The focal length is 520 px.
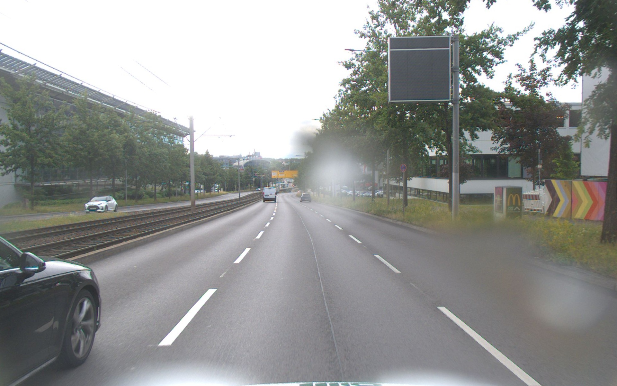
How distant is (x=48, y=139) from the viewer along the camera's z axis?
155 ft

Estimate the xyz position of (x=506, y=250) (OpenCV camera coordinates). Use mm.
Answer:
(4902, 1459, 13154)

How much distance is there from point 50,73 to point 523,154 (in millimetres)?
61960

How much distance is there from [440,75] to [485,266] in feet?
36.0

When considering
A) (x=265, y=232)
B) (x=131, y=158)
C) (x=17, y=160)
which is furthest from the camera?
(x=131, y=158)

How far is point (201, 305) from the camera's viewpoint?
22.6 feet

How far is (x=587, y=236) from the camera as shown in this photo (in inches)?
479

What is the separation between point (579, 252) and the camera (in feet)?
34.5

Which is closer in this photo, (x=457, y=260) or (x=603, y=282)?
(x=603, y=282)

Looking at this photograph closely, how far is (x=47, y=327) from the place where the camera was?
389 cm

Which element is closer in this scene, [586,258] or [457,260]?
[586,258]

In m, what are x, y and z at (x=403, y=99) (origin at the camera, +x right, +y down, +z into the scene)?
(3.51, -3.38, 20.35)

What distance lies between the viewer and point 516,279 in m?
9.47

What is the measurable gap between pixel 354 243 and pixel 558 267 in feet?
20.5

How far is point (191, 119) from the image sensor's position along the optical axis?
41816mm

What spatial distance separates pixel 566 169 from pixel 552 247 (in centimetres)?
2538

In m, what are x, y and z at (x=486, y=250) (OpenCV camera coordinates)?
(4.68, 1.57, 14.07)

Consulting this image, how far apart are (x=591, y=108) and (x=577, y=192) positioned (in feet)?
41.2

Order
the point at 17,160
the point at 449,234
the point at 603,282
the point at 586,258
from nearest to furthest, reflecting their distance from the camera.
the point at 603,282, the point at 586,258, the point at 449,234, the point at 17,160

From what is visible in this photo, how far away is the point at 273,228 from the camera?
21432mm

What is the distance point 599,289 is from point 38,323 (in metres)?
8.16

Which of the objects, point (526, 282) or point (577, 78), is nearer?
point (526, 282)

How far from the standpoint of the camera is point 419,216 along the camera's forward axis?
24.5 metres
